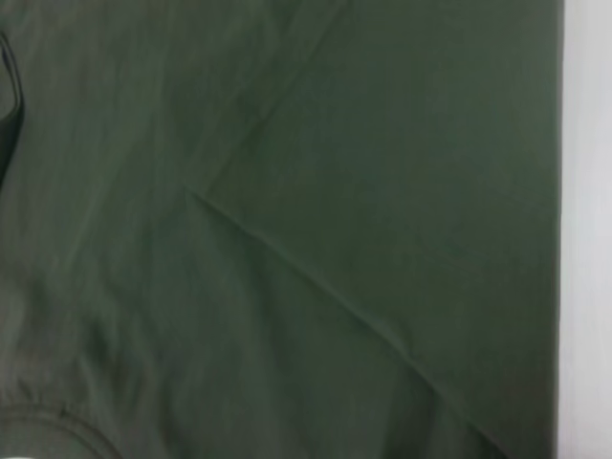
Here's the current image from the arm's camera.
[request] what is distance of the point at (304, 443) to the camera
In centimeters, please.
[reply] 23.4 cm
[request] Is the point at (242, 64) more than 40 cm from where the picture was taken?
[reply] nope
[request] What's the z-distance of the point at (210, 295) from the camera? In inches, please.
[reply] 10.8 in
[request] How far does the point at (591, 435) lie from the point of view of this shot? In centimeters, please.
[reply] 18.8 cm
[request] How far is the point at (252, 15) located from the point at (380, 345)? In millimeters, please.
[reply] 187 mm
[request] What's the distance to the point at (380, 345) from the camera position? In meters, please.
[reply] 0.227 m
